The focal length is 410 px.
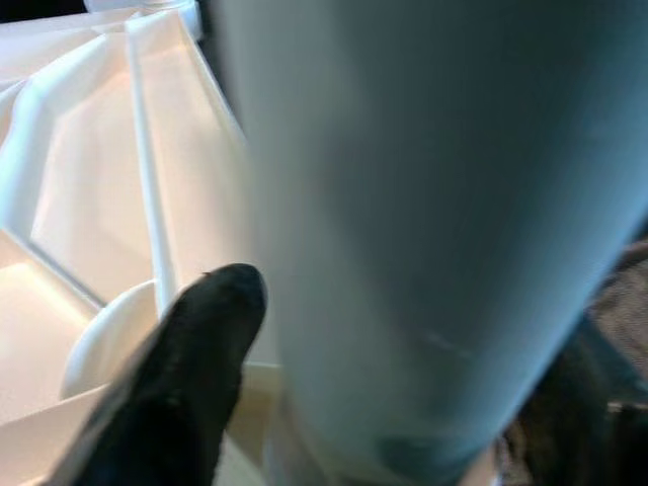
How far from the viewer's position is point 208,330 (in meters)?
0.070

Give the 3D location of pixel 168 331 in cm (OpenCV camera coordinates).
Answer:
(-2.6, 1.5, 6.8)

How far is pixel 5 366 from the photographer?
5.15 inches

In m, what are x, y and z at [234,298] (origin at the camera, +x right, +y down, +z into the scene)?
(-0.018, 0.012, 0.081)

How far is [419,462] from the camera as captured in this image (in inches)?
2.64

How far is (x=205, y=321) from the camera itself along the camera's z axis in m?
0.072

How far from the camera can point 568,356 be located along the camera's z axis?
2.55 inches

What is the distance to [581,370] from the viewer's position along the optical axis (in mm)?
63

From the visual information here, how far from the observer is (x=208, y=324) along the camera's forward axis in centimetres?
7.1

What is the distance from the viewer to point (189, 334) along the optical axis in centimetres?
6.7

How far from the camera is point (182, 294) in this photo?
0.087 metres
